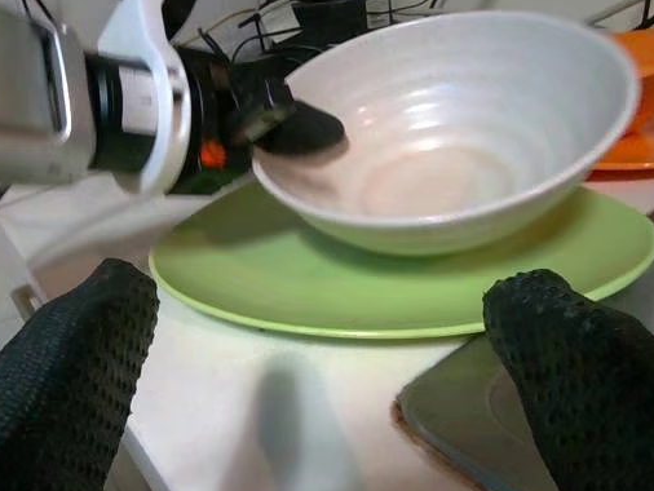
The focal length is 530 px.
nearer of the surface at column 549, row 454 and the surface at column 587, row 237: the surface at column 549, row 454
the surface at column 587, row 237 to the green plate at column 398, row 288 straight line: 8.8 centimetres
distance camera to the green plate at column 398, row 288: 23.0 centimetres
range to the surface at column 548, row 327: 8.2 centimetres
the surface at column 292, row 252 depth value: 27.0 centimetres
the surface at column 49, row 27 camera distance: 18.6 centimetres
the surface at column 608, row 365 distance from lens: 7.1 centimetres
